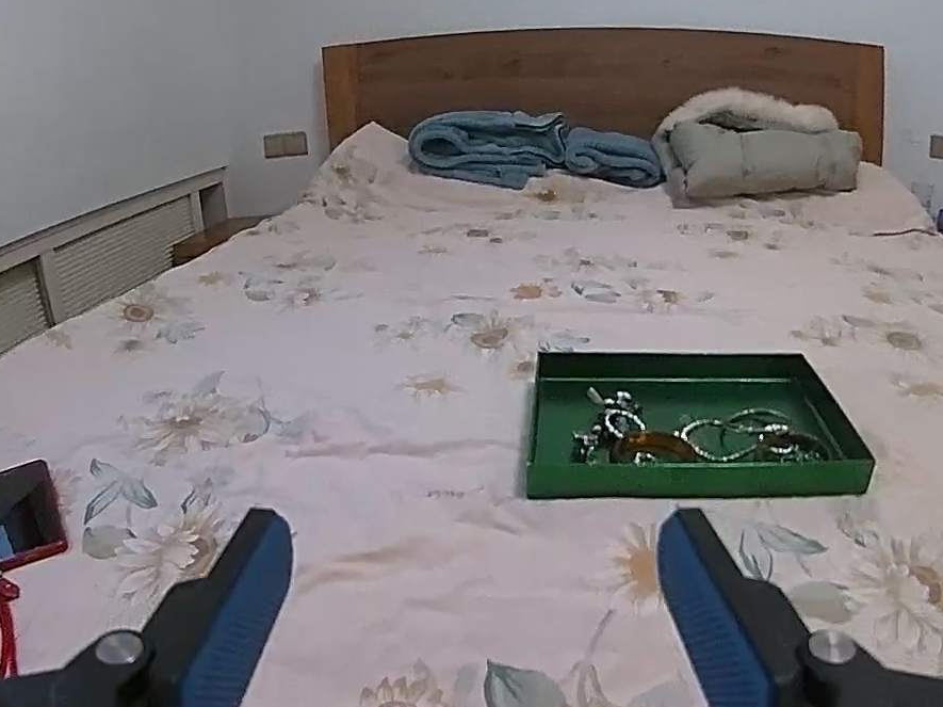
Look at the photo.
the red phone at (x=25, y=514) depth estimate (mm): 498
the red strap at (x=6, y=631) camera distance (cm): 37
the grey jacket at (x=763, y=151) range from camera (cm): 149
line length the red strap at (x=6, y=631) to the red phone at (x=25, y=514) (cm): 16
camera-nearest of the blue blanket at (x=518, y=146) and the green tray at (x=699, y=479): green tray
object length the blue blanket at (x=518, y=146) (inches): 16
